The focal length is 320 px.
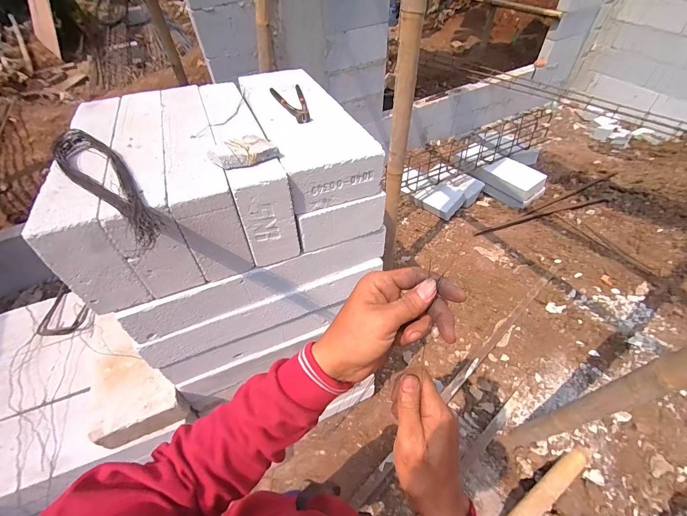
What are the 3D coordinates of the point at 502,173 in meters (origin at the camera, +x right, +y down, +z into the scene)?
(1.034, -0.551, 2.060)

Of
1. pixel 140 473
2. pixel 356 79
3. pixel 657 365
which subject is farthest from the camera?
pixel 356 79

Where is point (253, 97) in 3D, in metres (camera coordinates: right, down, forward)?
(-0.230, -0.409, 0.807)

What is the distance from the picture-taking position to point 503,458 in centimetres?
140.3

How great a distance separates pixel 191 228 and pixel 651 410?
1775mm

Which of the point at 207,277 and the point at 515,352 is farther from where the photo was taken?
the point at 515,352

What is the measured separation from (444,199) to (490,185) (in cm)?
34.1

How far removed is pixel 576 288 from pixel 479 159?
39.20 inches

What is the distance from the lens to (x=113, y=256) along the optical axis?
528 millimetres

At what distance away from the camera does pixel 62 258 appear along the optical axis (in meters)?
0.49

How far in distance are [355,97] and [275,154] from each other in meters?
1.67

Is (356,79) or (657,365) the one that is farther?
(356,79)

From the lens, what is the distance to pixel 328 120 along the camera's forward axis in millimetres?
702

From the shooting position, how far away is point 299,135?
663 millimetres

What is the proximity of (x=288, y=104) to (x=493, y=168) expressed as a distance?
1.78m

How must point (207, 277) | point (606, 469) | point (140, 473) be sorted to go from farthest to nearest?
point (606, 469)
point (207, 277)
point (140, 473)

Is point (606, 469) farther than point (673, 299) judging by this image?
No

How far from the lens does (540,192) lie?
2034 mm

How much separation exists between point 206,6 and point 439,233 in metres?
1.69

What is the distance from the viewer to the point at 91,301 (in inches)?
22.11

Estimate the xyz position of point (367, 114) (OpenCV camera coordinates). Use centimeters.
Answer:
(16.1, -97.6, 215.7)

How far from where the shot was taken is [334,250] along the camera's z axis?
73.2 cm

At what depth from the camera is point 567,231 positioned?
1818 millimetres
